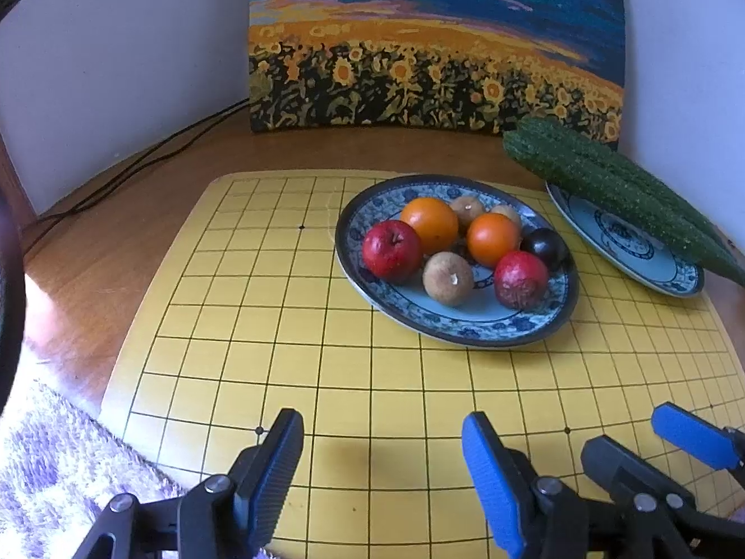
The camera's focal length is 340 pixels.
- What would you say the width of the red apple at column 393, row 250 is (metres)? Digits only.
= 0.030
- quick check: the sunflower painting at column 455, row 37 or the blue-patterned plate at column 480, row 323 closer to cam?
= blue-patterned plate
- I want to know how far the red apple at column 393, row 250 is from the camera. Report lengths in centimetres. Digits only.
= 15.9
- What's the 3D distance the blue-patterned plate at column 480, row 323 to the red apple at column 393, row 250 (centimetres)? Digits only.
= 5.8
